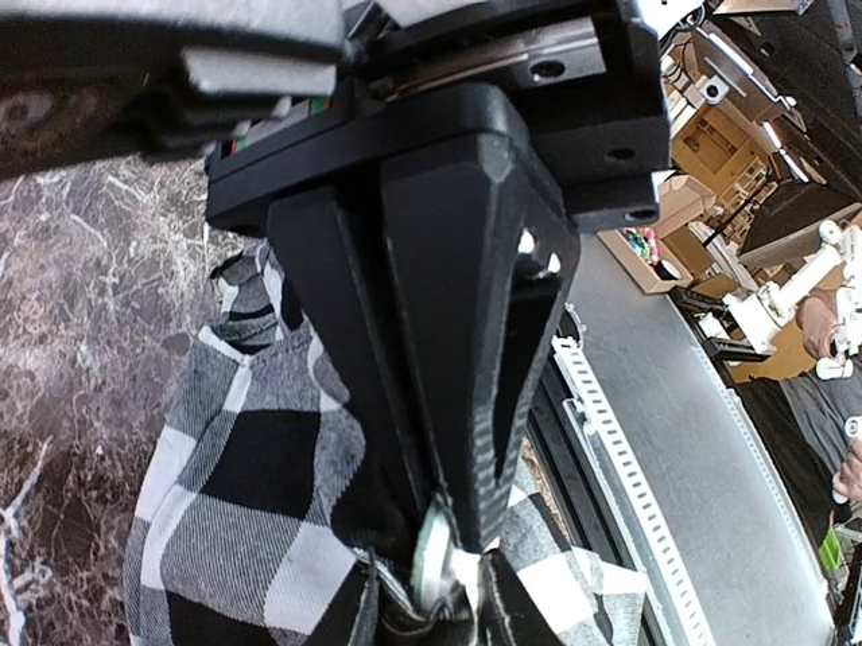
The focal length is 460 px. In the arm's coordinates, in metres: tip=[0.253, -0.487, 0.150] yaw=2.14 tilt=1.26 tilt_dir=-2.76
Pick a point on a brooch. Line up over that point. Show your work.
Brooch: at (433, 563)
Going straight down, the gripper lands at: (430, 569)
Gap right in the picture ≈ -0.006 m
Gap up in the picture ≈ -0.002 m
Picture right, in the arm's axes = (cos(yaw), sin(yaw)) = (cos(2.14), sin(2.14)) = (-0.539, 0.842)
Picture up, in the arm's axes = (-sin(yaw), cos(yaw)) = (-0.842, -0.539)
Move = gap right × picture right + gap up × picture up = -0.006 × (-0.539, 0.842) + (-0.002) × (-0.842, -0.539) = (0.005, -0.004) m
Target = tip + move = (0.253, -0.487) + (0.005, -0.004) = (0.258, -0.491) m
Length of the move = √(0.005² + (-0.004)²) = 0.006 m
Lined up before the move (within 0.02 m)? 0.006 < 0.02, so yes
